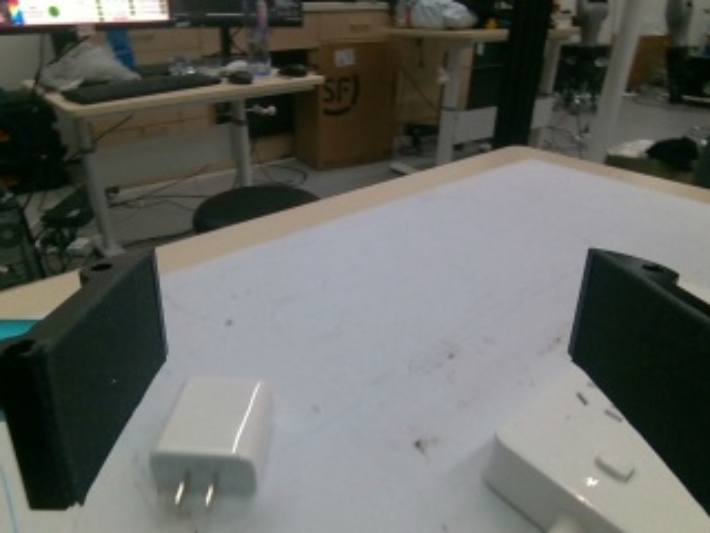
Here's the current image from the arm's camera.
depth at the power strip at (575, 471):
7.9 inches
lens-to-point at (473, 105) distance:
96.2 inches
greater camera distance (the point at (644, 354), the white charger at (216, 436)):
the white charger at (216, 436)
